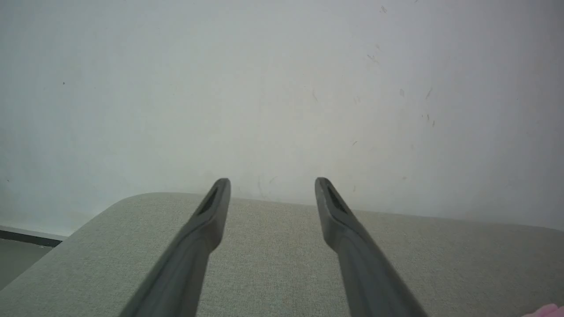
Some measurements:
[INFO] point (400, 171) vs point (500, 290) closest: point (500, 290)
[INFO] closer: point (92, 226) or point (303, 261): point (303, 261)
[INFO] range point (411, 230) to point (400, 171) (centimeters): 20
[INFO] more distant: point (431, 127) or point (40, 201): point (40, 201)
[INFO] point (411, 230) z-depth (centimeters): 41
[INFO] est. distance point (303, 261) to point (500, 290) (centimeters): 27
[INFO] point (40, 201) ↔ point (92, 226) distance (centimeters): 56
